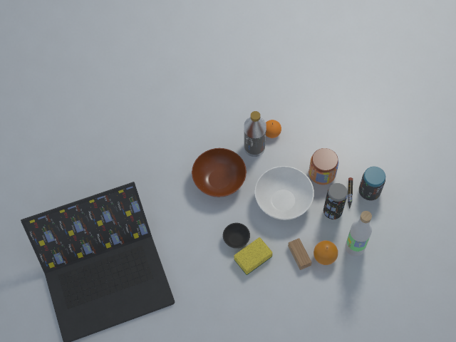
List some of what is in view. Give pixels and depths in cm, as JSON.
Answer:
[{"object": "block", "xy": [299, 254], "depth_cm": 219.3}, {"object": "sponge", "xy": [253, 256], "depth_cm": 218.9}]

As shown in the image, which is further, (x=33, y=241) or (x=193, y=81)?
(x=193, y=81)

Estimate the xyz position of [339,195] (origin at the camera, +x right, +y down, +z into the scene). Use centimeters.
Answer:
(32.6, 7.2, 215.4)

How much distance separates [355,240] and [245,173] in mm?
407

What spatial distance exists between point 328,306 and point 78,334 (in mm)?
726

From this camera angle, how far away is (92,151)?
2403mm

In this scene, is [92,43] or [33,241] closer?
[33,241]

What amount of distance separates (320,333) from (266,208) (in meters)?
0.415

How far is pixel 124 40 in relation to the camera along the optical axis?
2.608 metres

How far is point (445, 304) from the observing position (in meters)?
2.144

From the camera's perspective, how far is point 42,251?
2154mm

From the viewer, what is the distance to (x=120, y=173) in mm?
2363

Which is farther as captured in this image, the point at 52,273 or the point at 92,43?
the point at 92,43

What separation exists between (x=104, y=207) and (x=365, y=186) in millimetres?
785

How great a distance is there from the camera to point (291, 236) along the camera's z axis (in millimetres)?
2252

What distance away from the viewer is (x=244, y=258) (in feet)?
7.173

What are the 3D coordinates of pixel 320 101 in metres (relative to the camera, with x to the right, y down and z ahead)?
(0.310, -0.233, 2.475)

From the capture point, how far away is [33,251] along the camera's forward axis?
7.363 ft
